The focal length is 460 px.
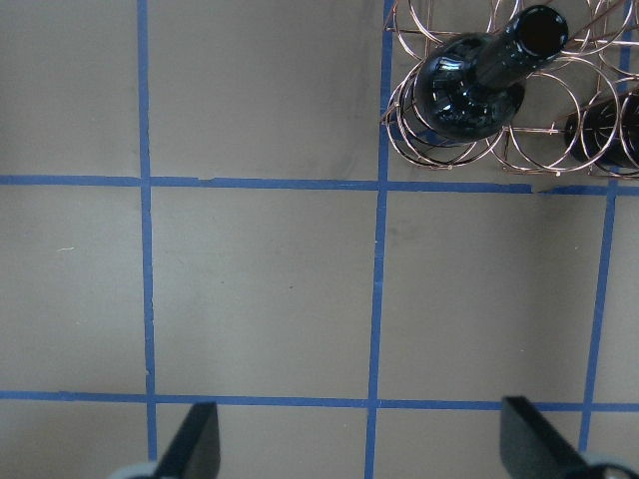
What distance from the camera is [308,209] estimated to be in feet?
1.568

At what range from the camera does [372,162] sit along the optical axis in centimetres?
47.1

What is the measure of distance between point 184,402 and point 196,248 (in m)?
0.174

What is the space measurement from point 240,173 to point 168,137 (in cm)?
8.1

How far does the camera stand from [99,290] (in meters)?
0.491

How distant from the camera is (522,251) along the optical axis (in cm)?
48.3

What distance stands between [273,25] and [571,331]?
44.5 centimetres

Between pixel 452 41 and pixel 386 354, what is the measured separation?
12.80 inches

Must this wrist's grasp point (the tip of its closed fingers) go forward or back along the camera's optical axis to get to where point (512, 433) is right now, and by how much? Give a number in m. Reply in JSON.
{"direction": "back", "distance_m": 0.024}

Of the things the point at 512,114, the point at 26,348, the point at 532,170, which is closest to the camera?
the point at 512,114

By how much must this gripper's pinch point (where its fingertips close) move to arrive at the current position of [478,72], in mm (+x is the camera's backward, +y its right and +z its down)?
(-100, 75, -152)

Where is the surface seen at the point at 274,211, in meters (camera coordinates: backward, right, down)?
(-0.478, -0.053, -0.026)

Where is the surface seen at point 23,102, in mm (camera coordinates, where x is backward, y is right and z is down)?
(-463, -305, -136)

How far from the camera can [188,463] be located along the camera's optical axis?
0.370 feet

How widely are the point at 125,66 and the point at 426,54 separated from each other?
299mm

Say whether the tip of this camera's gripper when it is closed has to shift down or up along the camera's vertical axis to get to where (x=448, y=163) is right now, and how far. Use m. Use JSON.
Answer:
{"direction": "up", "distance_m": 0.128}

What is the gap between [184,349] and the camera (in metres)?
0.500

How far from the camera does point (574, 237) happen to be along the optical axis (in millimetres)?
481

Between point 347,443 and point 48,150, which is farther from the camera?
point 347,443

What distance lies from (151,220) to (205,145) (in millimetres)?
97

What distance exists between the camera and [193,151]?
470 mm

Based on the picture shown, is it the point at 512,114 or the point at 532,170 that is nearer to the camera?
the point at 512,114

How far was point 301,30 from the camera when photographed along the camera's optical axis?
453 mm

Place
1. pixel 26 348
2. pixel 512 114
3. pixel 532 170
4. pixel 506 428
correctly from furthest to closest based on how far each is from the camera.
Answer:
pixel 26 348 → pixel 532 170 → pixel 512 114 → pixel 506 428

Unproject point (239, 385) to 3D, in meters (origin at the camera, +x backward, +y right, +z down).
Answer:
(-0.506, -0.095, 0.164)

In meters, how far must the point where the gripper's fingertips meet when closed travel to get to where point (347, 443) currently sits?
0.395
